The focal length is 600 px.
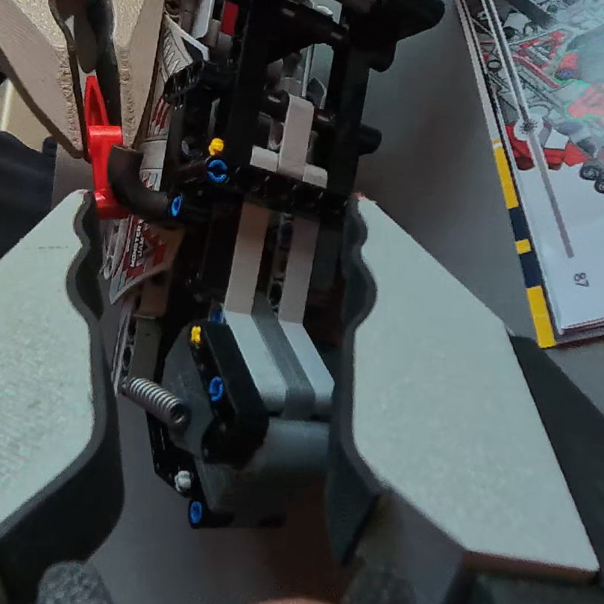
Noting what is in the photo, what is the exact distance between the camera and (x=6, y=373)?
3.16 inches

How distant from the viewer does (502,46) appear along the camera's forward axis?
0.17m

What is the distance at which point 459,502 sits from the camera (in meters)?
0.07

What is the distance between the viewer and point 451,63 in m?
0.18

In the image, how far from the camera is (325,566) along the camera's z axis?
0.17 meters

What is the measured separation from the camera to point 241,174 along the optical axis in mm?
140

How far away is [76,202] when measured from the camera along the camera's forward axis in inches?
4.68

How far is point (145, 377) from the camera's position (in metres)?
0.17
